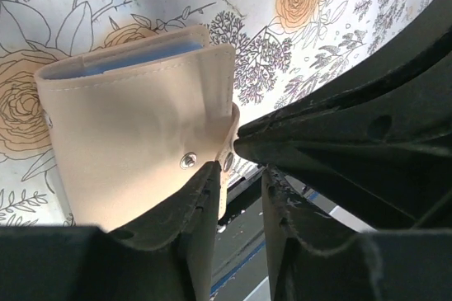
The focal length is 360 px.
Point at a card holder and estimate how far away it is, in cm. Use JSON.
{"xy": [136, 96], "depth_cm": 13.0}
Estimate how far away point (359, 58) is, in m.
0.290
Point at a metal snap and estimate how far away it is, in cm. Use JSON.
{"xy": [187, 162], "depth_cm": 16.5}
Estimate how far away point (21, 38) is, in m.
0.112
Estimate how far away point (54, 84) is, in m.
0.112
